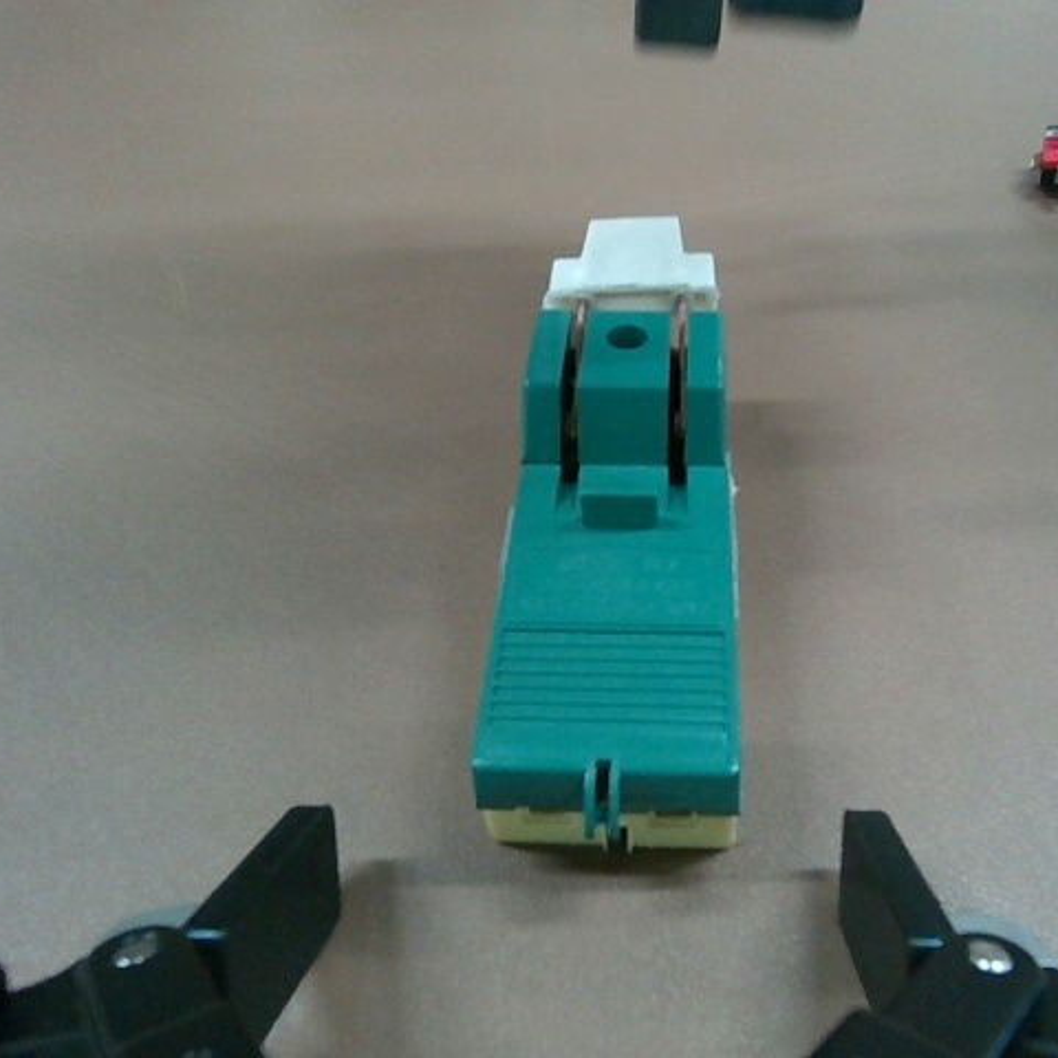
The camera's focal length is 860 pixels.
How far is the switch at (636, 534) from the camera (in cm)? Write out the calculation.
Real size ≈ 4.3 cm
Endpoints: (508, 534), (735, 534)
Size in pixels = 735 - 508 = 227 px
Distance from the camera = focal length * real size / size in pixels = 860 * 4.3 / 227 = 16.3 cm
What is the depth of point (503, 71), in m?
0.415
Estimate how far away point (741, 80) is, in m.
0.401
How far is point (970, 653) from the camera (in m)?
0.180
